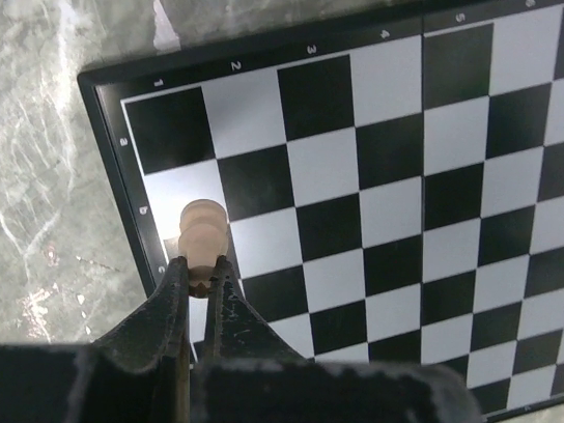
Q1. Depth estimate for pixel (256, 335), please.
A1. 0.084 m

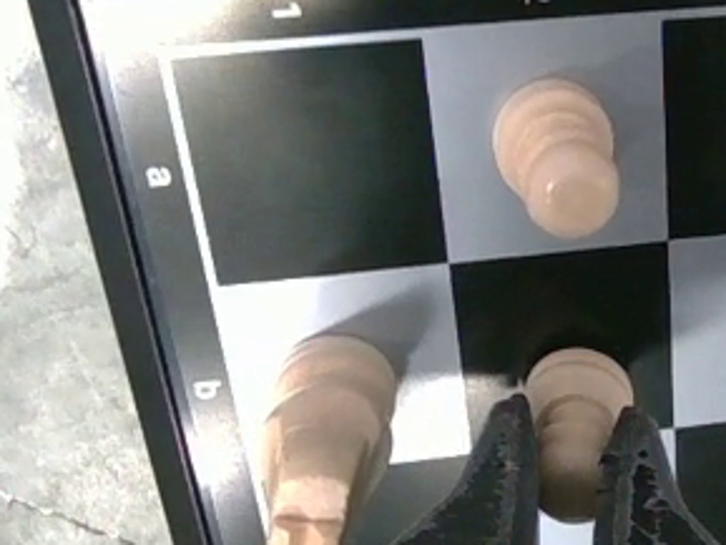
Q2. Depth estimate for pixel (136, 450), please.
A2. 0.189 m

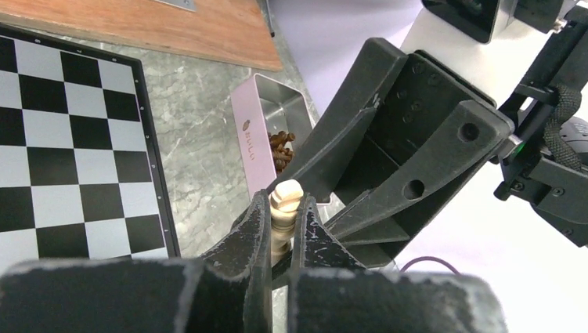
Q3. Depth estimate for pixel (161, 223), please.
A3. 0.318 m

